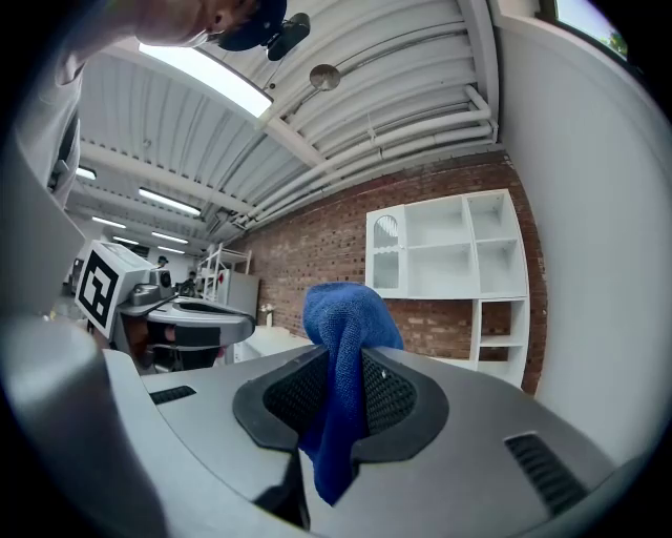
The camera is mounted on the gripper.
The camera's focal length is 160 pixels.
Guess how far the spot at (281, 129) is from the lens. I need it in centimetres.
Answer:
I'd say 122.2 centimetres.
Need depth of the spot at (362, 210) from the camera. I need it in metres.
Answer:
Its depth is about 1.625 metres.
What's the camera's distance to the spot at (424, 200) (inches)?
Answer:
Estimated at 49.8 inches.
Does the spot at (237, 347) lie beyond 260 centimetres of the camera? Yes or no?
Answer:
No
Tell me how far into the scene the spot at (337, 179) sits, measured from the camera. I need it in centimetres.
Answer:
I'd estimate 169.7 centimetres.
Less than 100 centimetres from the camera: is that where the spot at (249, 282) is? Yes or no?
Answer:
No
